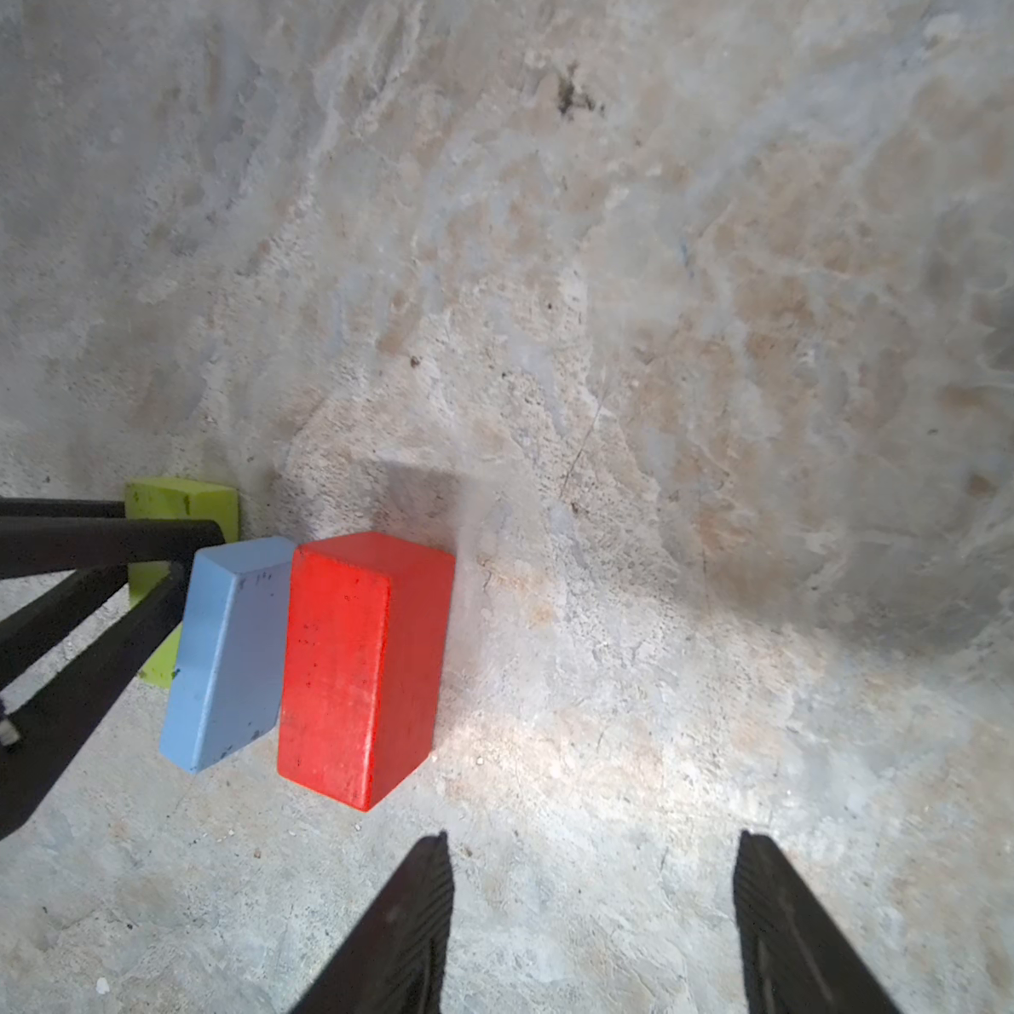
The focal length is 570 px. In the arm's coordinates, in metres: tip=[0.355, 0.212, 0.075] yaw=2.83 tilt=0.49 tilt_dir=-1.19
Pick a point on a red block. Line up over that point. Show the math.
Red block: pixel (368, 614)
Spot straight below the gripper: (658, 727)
Error right in the image ~ -0.064 m
Error up in the image ~ 0.030 m
Image right, in the arm's axes = (cos(yaw), sin(yaw)) = (cos(2.83), sin(2.83)) = (-0.952, 0.307)
Image up, in the arm's axes = (-sin(yaw), cos(yaw)) = (-0.307, -0.952)
Move = error right * image right + error up * image up = -0.064 * (-0.952, 0.307) + 0.030 * (-0.307, -0.952) = (0.052, -0.048) m
Goal = tip + move = (0.355, 0.212) + (0.052, -0.048) = (0.407, 0.164) m
Length of the move = sqrt(0.052**2 + (-0.048)**2) = 0.071 m
Already lined up (within 0.02 m)? 0.071 >= 0.02, so no
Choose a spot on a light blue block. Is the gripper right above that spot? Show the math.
Light blue block: pixel (232, 649)
Spot straight below the gripper: (658, 727)
Error right in the image ~ -0.112 m
Error up in the image ~ 0.018 m
Image right, in the arm's axes = (cos(yaw), sin(yaw)) = (cos(2.83), sin(2.83)) = (-0.952, 0.307)
Image up, in the arm's axes = (-sin(yaw), cos(yaw)) = (-0.307, -0.952)
Move = error right * image right + error up * image up = -0.112 * (-0.952, 0.307) + 0.018 * (-0.307, -0.952) = (0.101, -0.052) m
Goal = tip + move = (0.355, 0.212) + (0.101, -0.052) = (0.456, 0.160) m
Length of the move = sqrt(0.101**2 + (-0.052)**2) = 0.114 m
Lined up (within 0.02 m)? 0.114 >= 0.02, so no
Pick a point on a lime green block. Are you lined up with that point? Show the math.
Lime green block: pixel (158, 497)
Spot straight below the gripper: (658, 727)
Error right in the image ~ -0.148 m
Error up in the image ~ 0.055 m
Image right, in the arm's axes = (cos(yaw), sin(yaw)) = (cos(2.83), sin(2.83)) = (-0.952, 0.307)
Image up, in the arm's axes = (-sin(yaw), cos(yaw)) = (-0.307, -0.952)
Move = error right * image right + error up * image up = -0.148 * (-0.952, 0.307) + 0.055 * (-0.307, -0.952) = (0.124, -0.098) m
Goal = tip + move = (0.355, 0.212) + (0.124, -0.098) = (0.479, 0.114) m
Length of the move = sqrt(0.124**2 + (-0.098)**2) = 0.158 m
Lined up (within 0.02 m)? 0.158 >= 0.02, so no
